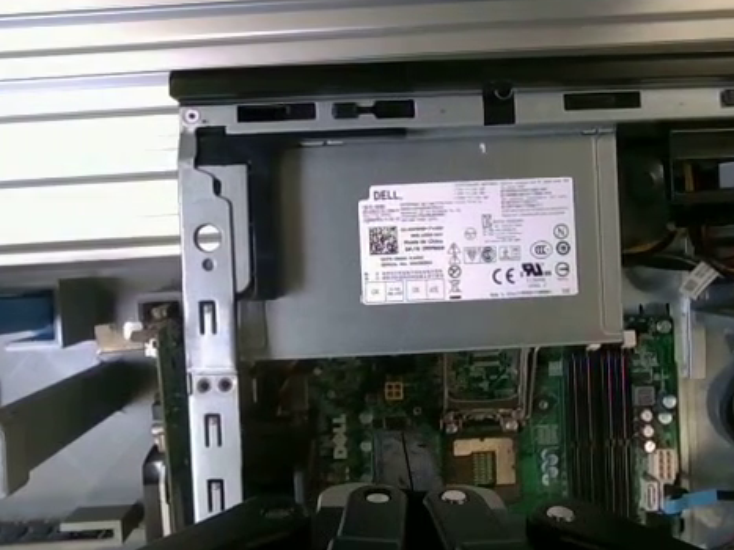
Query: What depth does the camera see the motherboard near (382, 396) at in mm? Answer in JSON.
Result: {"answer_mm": 365}
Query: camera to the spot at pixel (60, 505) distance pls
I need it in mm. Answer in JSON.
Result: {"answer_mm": 374}
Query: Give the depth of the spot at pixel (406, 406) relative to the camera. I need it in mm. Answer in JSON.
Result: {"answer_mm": 367}
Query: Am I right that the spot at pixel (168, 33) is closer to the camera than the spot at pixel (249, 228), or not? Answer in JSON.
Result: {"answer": false}
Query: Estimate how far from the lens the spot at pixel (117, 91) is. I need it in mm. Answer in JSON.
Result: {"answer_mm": 372}
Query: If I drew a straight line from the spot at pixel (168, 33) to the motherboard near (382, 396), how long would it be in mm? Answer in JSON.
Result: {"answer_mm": 254}
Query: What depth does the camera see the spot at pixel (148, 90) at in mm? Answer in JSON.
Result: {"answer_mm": 372}
